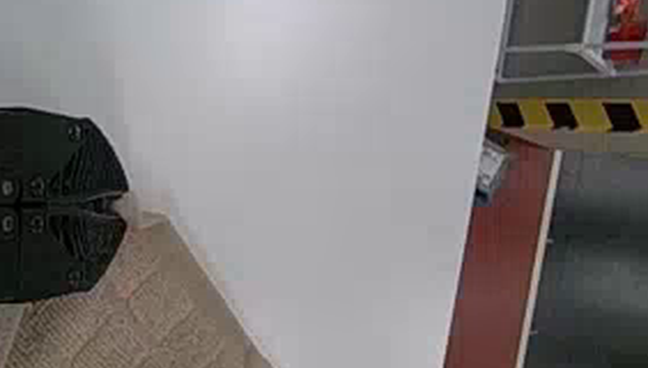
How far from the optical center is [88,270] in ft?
0.551

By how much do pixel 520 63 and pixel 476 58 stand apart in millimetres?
1681

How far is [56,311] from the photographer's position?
18.9 centimetres

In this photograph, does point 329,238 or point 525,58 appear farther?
point 525,58

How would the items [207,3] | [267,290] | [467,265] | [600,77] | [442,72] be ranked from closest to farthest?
[207,3]
[267,290]
[442,72]
[600,77]
[467,265]

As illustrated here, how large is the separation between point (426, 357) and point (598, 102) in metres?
1.654

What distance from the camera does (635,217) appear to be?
13.361 feet

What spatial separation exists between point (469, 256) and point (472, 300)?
221mm

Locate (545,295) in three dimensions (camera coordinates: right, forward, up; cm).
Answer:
(125.3, 288.0, -63.6)

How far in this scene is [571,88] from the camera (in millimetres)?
1807

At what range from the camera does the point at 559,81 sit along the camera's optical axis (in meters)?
1.829

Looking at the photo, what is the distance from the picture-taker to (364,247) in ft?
1.063

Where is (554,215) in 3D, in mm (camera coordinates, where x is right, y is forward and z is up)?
(1273, 2834, -175)

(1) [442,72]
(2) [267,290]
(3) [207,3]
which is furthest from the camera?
(1) [442,72]

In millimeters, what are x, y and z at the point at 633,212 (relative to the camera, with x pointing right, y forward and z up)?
(2378, 3981, -227)

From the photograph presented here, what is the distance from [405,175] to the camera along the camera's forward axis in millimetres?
344

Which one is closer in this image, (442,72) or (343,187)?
(343,187)

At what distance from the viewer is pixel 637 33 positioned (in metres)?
1.573

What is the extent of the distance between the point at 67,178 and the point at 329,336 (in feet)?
0.654

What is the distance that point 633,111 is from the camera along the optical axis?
1.694m

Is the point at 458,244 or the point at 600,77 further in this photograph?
the point at 600,77

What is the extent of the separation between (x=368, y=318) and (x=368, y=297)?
0.049 feet

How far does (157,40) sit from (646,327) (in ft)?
18.969
